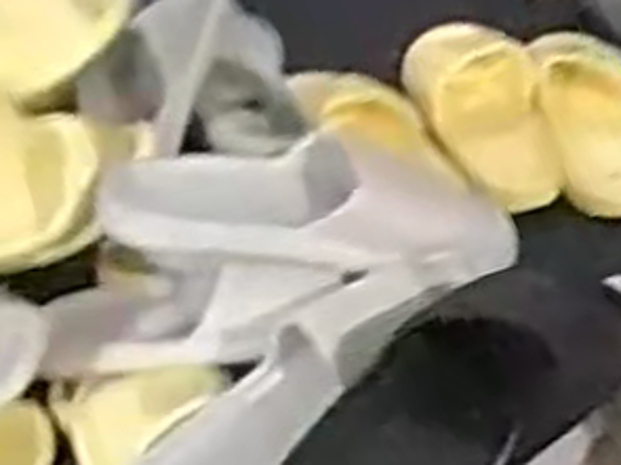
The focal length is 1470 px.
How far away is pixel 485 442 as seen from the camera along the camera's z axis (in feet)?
2.522

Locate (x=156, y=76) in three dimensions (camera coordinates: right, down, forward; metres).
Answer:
(-0.125, -0.128, 1.251)

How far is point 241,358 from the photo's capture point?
0.957 m

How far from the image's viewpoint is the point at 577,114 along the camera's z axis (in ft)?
4.404

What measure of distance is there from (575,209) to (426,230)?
0.326 m

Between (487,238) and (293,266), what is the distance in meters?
0.128

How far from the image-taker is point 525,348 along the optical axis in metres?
0.777

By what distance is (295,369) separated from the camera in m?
0.906

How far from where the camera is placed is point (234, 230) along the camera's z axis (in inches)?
38.10

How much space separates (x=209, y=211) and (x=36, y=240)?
4.86 inches

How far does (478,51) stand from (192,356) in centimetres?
50.0

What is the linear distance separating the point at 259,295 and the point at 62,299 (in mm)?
157

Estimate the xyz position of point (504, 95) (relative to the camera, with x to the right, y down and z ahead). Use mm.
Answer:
(179, -127, 1358)

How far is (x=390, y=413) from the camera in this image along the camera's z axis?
0.784m

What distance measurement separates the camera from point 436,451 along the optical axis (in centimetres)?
77.2

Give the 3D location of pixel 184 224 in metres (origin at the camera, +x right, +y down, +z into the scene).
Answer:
(-0.080, -0.005, 0.959)

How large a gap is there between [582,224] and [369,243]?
36.4 centimetres

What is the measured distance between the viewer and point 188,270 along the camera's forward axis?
1.055 metres
